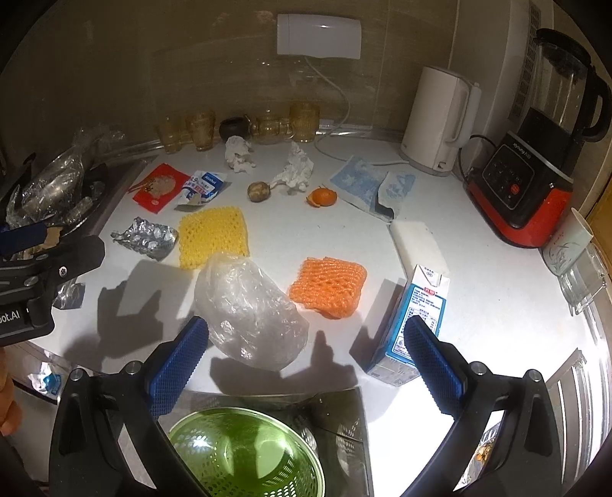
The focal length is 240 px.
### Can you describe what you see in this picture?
A white kitchen counter is scattered with wrappers, crumpled tissues, foam netting, a plastic bag and a carton, with a kettle and a blender at the back right and a green basket below.

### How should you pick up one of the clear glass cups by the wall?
Gently, with a light grip

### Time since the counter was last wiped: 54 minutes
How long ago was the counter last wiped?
The counter was last wiped 54 minutes ago.

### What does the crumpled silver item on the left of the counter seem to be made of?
Thin foil

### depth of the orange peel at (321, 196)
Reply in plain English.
About 14.0 inches from the camera.

